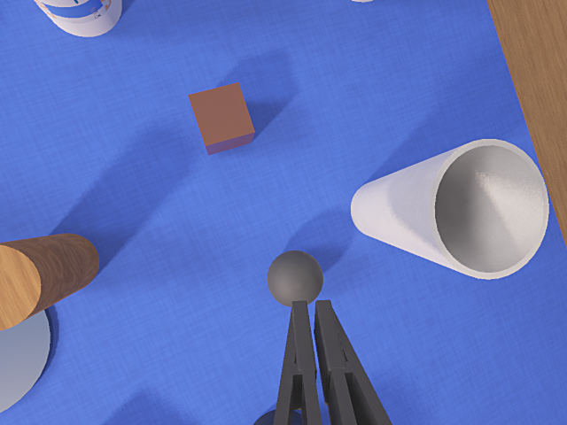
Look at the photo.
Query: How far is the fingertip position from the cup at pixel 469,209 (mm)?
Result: 130 mm
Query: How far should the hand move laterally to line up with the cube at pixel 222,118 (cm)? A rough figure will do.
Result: left 4 cm
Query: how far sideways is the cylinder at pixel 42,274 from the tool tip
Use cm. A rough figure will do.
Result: left 13 cm
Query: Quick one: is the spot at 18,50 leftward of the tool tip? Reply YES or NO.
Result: YES
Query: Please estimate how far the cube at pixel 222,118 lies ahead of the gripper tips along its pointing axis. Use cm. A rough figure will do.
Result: 11 cm
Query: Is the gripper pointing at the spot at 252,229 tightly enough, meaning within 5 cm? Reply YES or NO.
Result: YES
